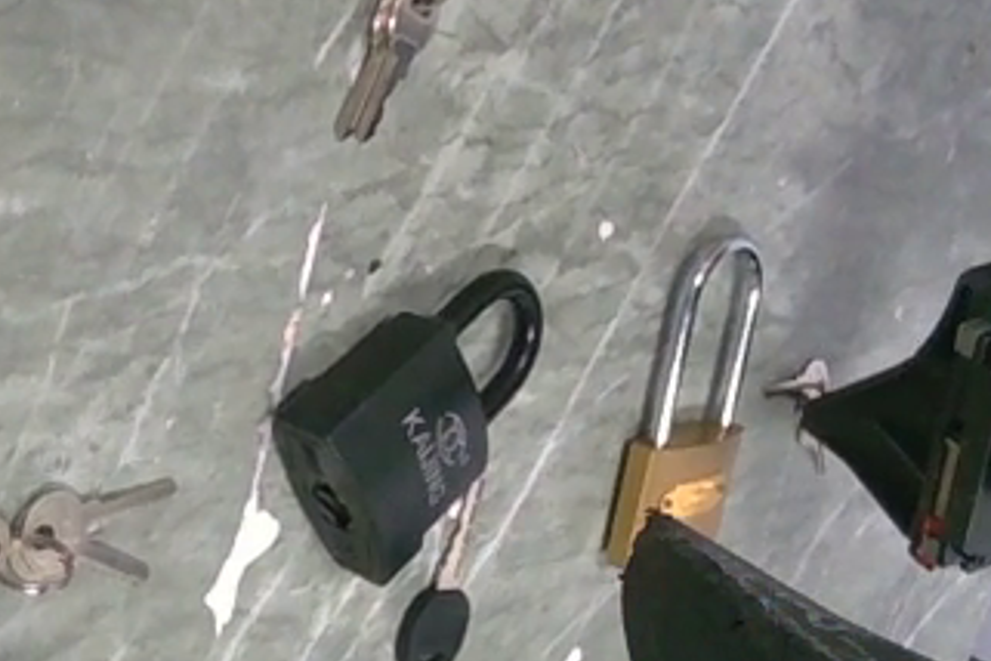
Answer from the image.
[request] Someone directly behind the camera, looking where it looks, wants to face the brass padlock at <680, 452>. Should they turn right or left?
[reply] right
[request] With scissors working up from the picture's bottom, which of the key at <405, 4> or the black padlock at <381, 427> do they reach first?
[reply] the black padlock
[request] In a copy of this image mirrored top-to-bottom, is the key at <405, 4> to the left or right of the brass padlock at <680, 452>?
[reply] left
